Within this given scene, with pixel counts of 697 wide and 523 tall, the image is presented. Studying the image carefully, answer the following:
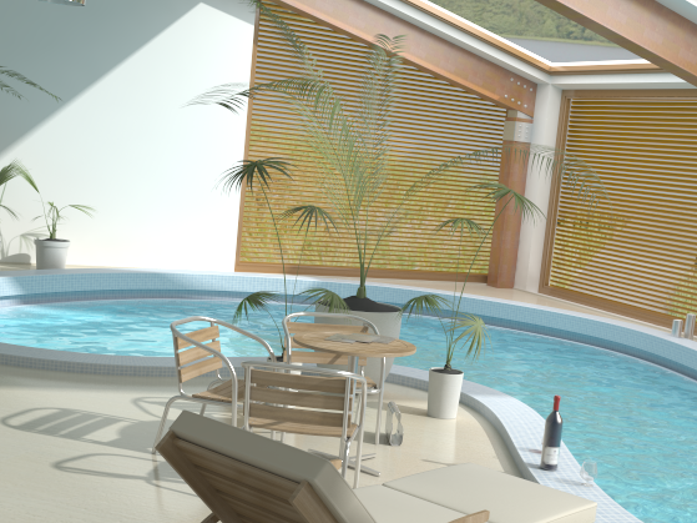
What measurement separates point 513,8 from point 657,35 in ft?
35.0

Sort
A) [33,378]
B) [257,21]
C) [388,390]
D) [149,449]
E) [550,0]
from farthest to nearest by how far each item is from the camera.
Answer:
[257,21], [550,0], [388,390], [33,378], [149,449]

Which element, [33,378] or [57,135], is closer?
[33,378]

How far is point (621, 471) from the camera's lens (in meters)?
7.69

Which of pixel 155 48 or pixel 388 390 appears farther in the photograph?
pixel 155 48

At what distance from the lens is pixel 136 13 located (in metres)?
14.1

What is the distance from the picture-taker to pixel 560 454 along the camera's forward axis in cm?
667

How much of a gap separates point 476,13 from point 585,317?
978 centimetres

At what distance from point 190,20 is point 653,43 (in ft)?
20.2

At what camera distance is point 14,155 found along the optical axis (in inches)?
540

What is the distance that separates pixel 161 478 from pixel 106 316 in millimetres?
6648

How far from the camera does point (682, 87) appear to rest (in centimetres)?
1371

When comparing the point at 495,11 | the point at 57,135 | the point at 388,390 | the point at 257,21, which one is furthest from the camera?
the point at 495,11

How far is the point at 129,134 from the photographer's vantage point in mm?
14240

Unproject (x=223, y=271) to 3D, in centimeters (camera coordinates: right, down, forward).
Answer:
(-160, 14, 1452)

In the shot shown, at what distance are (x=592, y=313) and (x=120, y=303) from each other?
6037mm

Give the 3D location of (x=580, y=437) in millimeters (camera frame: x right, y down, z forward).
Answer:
(1835, 1392, 8595)

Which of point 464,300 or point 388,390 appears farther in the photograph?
point 464,300

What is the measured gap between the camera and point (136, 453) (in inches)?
245

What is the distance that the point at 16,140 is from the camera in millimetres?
13699

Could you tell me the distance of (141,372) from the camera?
8.21 m

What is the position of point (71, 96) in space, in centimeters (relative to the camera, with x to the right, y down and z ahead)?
(-335, -199, 1390)

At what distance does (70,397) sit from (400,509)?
3.76 m
